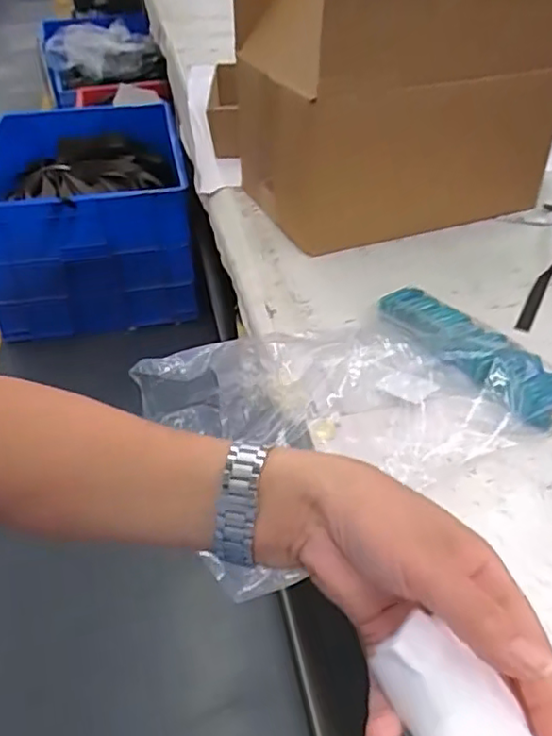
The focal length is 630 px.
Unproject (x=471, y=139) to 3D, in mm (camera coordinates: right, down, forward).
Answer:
(260, -305, 829)

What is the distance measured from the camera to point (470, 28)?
2.348 feet

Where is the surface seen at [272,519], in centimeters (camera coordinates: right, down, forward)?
(-0.2, 7.9, 32.8)

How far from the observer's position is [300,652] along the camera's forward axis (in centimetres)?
122.0

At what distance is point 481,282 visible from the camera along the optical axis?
747mm

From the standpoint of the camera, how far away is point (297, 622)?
1.227m

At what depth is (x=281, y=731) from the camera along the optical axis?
117.3 cm

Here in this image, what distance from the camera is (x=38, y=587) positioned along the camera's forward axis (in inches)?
47.46

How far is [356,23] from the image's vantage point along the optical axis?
64.9 cm

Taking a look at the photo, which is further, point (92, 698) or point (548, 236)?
point (92, 698)

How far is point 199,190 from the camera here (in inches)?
41.23

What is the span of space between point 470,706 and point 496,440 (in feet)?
0.848

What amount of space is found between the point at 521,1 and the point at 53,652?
1.282m

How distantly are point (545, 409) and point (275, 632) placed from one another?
0.877 m

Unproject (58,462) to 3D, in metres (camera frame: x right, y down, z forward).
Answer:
(-0.122, 0.053, 0.353)

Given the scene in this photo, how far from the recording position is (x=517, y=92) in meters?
0.794

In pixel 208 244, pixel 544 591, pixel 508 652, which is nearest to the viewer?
pixel 508 652

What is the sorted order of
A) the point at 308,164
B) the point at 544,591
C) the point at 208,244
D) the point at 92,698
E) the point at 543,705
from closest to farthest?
the point at 543,705 < the point at 544,591 < the point at 308,164 < the point at 92,698 < the point at 208,244

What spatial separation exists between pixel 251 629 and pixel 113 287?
109.2 centimetres

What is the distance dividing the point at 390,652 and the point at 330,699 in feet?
3.391

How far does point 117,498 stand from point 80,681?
40.32 inches

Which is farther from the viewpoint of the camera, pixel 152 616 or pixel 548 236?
pixel 152 616

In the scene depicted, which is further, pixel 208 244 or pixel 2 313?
pixel 2 313
